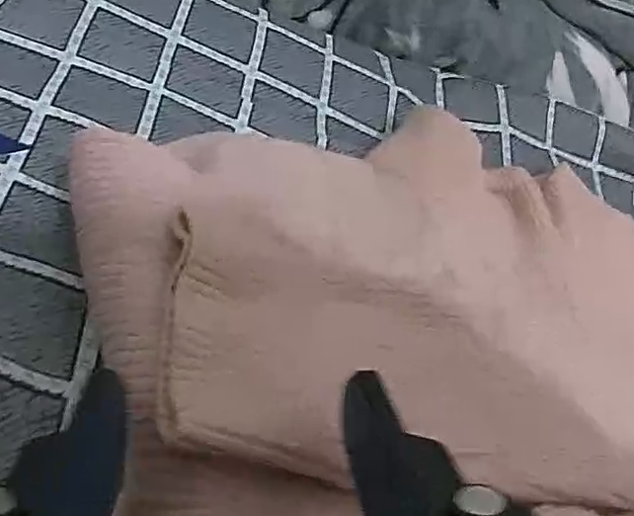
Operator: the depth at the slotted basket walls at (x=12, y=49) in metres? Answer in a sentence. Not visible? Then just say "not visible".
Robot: not visible
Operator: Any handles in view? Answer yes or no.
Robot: No.
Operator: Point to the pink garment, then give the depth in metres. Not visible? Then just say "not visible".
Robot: (x=440, y=314), 0.178 m
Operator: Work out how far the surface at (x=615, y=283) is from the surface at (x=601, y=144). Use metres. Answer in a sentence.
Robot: I'd say 0.147 m.
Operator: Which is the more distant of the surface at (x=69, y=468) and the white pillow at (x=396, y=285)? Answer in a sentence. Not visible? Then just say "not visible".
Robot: not visible
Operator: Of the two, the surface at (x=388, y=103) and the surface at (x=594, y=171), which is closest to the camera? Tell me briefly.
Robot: the surface at (x=388, y=103)
